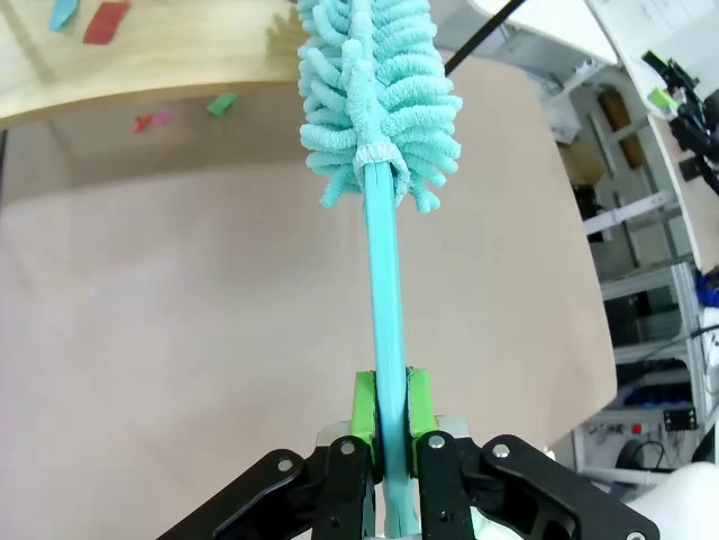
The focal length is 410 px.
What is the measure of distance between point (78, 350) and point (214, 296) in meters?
0.142

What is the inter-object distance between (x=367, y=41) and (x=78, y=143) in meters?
0.362

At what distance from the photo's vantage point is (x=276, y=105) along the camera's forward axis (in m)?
0.431

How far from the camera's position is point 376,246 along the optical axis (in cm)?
13.2

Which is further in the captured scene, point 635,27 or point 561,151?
point 561,151

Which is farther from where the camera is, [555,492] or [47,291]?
[47,291]

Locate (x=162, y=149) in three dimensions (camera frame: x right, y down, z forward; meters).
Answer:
(-0.207, -0.130, 0.368)

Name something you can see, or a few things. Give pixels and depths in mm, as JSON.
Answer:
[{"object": "red scrap", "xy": [107, 21], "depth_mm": 208}, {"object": "duster", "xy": [378, 101], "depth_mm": 129}]

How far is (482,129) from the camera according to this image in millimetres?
560

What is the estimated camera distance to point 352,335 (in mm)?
413

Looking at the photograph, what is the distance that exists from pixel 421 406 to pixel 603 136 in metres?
2.929

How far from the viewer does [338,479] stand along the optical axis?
9.4 centimetres

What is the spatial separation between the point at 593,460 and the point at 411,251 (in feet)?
6.664

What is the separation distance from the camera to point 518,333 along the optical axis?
51.0 centimetres

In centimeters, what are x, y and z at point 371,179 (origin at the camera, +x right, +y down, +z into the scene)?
(0.2, -3.2, 13.4)

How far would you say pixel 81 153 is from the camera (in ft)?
1.081

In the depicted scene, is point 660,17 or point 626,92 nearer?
point 660,17

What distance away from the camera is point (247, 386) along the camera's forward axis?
36.0 cm
